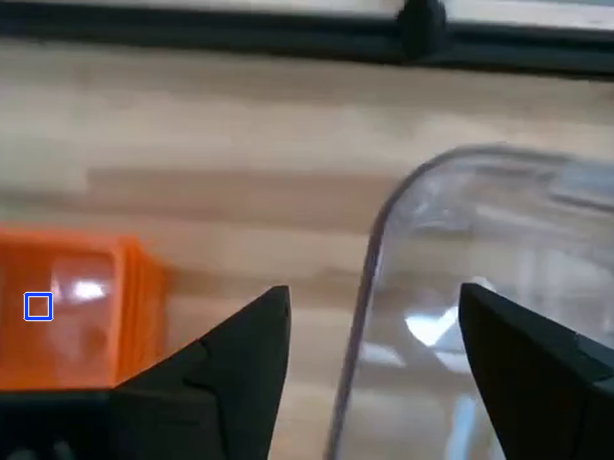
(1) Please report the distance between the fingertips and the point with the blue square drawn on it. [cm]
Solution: 22.4 centimetres
